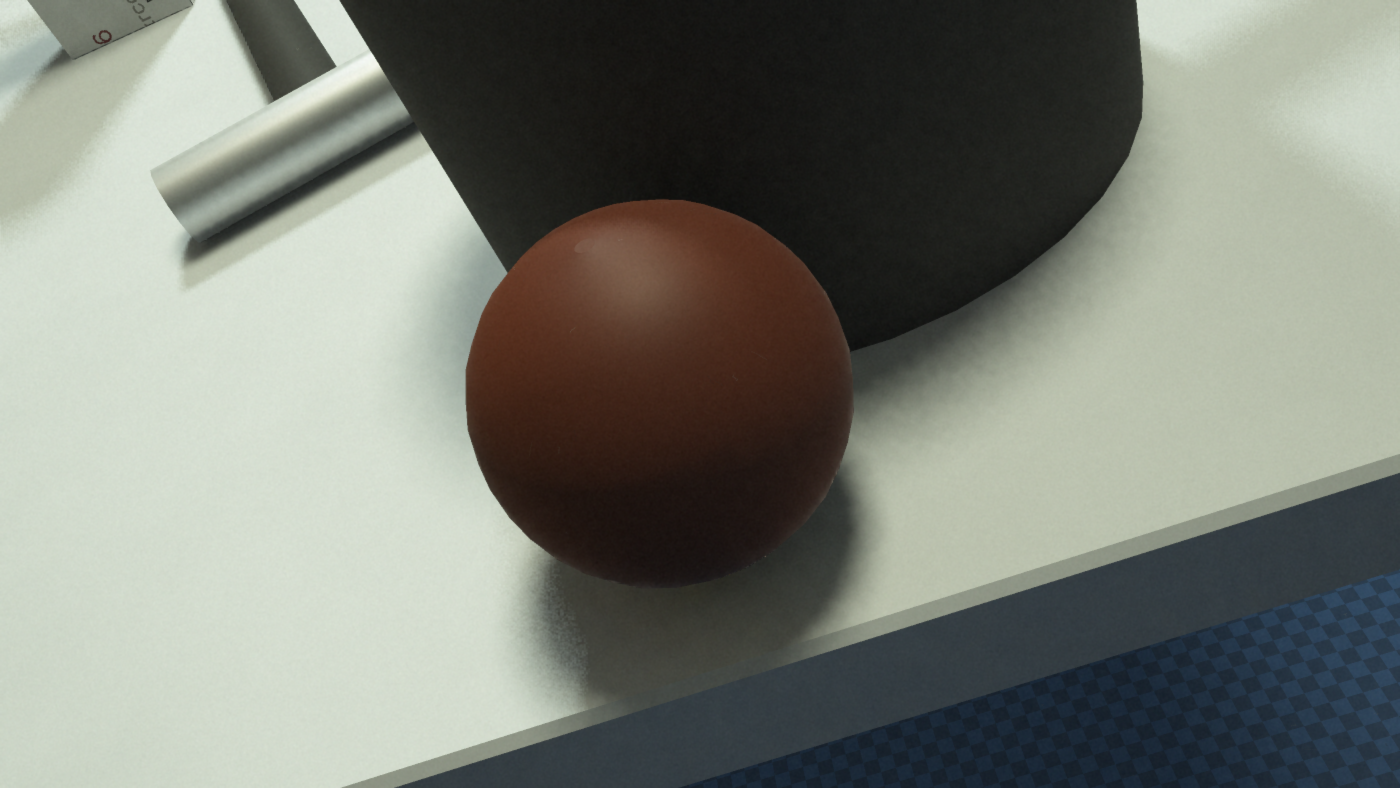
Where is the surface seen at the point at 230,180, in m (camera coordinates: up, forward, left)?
(0.067, 0.383, 0.147)

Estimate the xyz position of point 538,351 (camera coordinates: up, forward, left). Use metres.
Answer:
(0.006, 0.184, 0.024)

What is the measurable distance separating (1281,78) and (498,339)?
0.616 ft

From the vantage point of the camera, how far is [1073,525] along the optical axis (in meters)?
0.204

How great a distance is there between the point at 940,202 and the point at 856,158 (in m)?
0.022

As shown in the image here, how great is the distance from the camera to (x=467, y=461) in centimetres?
27.1

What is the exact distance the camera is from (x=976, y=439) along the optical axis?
0.738ft

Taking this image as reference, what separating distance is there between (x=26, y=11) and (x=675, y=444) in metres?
0.679

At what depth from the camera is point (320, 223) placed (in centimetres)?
37.9

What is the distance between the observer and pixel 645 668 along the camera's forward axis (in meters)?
0.214

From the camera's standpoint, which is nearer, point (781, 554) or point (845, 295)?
point (781, 554)

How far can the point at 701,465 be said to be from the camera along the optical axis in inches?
7.13

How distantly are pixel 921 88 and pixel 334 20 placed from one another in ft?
1.185

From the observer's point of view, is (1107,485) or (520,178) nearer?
(1107,485)

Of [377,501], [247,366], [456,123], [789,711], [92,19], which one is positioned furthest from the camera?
[92,19]

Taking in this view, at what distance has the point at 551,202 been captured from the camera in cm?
24.0

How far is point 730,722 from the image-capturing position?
8.48 inches

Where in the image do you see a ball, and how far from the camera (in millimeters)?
(659,393), 178 millimeters
